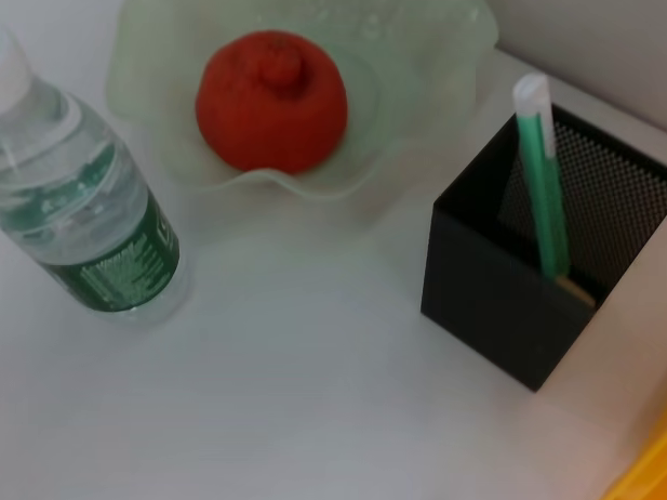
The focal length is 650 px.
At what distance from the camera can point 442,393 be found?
32.5cm

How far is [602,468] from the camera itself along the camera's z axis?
0.305 m

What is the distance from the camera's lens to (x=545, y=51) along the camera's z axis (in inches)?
16.64

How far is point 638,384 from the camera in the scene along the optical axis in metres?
0.323

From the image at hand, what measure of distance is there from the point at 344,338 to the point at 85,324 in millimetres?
138

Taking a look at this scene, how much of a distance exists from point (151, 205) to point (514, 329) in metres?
0.171

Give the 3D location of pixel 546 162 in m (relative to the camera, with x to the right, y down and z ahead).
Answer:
(0.091, -0.037, 0.280)

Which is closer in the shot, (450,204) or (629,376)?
(450,204)

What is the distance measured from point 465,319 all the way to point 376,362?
0.053m

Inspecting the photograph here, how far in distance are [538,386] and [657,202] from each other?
10.4 centimetres

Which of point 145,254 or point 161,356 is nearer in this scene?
point 145,254

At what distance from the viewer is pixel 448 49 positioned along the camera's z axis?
1.322 ft

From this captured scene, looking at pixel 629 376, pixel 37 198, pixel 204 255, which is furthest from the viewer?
pixel 204 255

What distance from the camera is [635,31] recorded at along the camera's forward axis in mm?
371

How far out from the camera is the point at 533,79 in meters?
0.266

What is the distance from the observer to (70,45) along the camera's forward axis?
1.481 ft

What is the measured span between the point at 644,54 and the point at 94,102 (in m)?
0.336

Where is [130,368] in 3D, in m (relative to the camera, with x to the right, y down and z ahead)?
(-0.104, 0.061, 0.341)

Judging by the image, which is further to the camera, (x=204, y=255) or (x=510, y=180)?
(x=204, y=255)

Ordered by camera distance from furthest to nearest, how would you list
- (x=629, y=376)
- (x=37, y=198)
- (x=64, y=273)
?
(x=629, y=376) > (x=64, y=273) > (x=37, y=198)

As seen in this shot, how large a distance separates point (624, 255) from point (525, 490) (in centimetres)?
11.6

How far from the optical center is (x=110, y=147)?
264mm

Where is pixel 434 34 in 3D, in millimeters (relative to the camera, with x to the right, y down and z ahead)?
(63, -135, 410)
